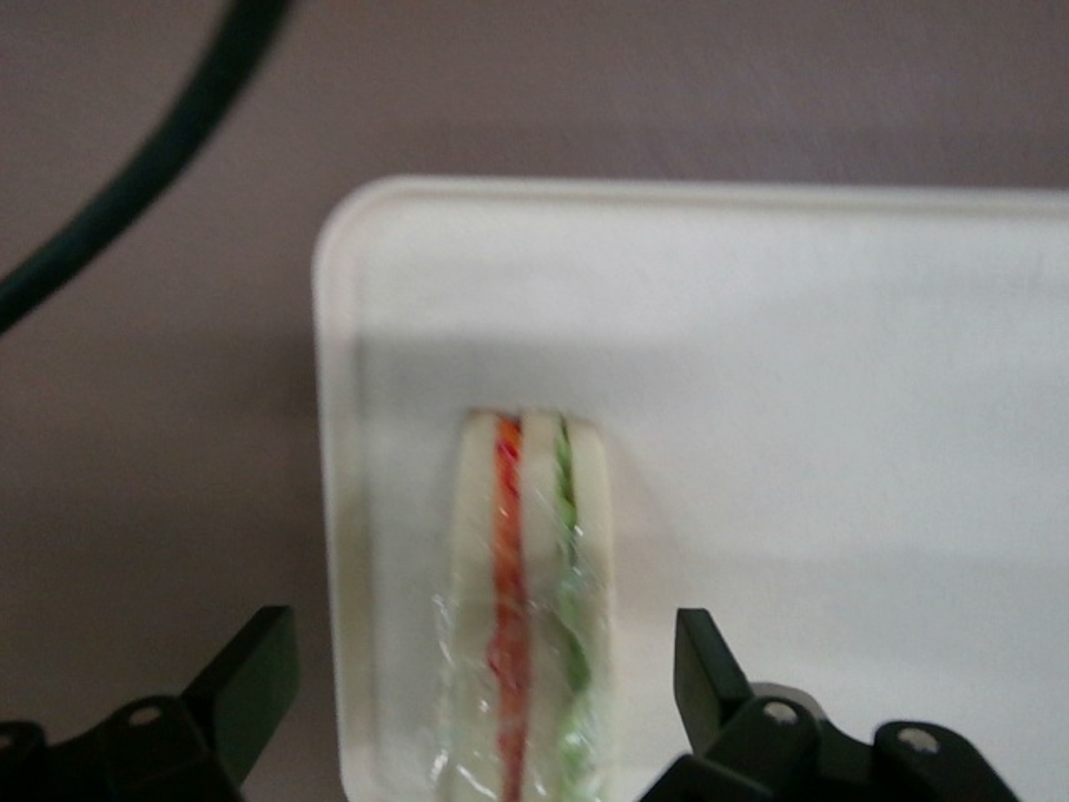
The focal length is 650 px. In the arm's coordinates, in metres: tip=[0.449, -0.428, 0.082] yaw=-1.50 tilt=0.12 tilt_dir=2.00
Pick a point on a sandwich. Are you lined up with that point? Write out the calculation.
Sandwich: at (526, 602)
Where the gripper would land: (506, 572)
Gap right in the picture ≈ 0.005 m
Gap up in the picture ≈ -0.007 m
Picture right, in the arm's axes = (cos(yaw), sin(yaw)) = (cos(-1.50), sin(-1.50)) = (0.071, -0.997)
Picture up, in the arm's axes = (-sin(yaw), cos(yaw)) = (0.997, 0.071)
Move = gap right · picture right + gap up · picture up = 0.005 · (0.071, -0.997) + (-0.007) · (0.997, 0.071) = (-0.007, -0.005) m
New position = tip + move = (0.449, -0.428) + (-0.007, -0.005) = (0.442, -0.433) m
Distance to move = √((-0.007)² + (-0.005)²) = 0.009 m
Lined up (within 0.02 m)? 0.009 < 0.02, so yes
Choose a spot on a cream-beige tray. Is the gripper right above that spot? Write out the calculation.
Cream-beige tray: at (802, 418)
Where the gripper would land: (506, 572)
Gap right in the picture ≈ 0.095 m
Gap up in the picture ≈ 0.035 m
Picture right, in the arm's axes = (cos(yaw), sin(yaw)) = (cos(-1.50), sin(-1.50)) = (0.071, -0.997)
Picture up, in the arm's axes = (-sin(yaw), cos(yaw)) = (0.997, 0.071)
Move = gap right · picture right + gap up · picture up = 0.095 · (0.071, -0.997) + 0.035 · (0.997, 0.071) = (0.042, -0.092) m
New position = tip + move = (0.449, -0.428) + (0.042, -0.092) = (0.491, -0.520) m
Distance to move = √(0.042² + (-0.092)²) = 0.101 m
Lined up (within 0.02 m)? 0.101 ≥ 0.02, so no
